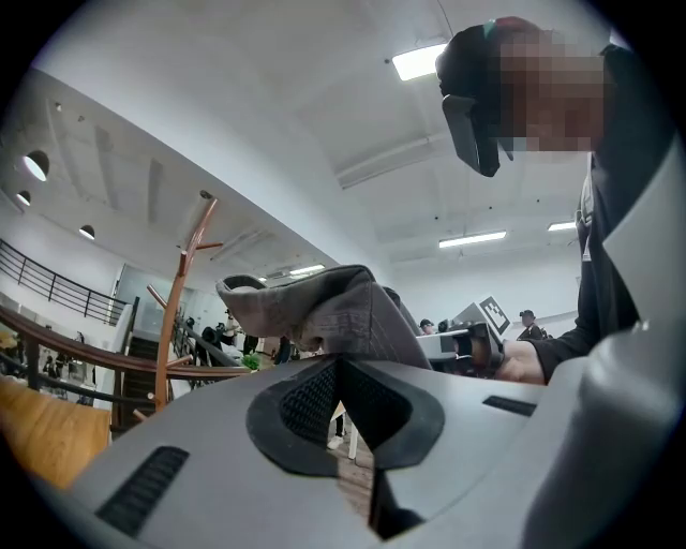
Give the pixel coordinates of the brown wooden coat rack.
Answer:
[172,305]

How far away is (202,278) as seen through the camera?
3.542 meters

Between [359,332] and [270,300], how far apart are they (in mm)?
60

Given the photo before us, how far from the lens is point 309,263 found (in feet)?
12.434

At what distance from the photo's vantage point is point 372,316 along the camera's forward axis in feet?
0.294

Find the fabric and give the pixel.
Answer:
(332, 310)

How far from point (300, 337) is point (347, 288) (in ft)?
0.162

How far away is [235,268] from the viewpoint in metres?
4.134

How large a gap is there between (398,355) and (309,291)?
0.210 feet

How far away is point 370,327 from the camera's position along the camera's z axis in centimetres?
8.9

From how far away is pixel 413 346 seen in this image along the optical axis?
81mm

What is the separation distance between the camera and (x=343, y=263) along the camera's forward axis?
2208 millimetres

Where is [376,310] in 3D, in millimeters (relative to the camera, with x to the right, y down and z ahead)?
(19, 21, 90)

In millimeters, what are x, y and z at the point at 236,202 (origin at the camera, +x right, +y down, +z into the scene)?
(-759, -501, 966)

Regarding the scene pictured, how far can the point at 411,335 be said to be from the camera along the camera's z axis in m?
0.083

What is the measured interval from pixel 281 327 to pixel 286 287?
0.102ft
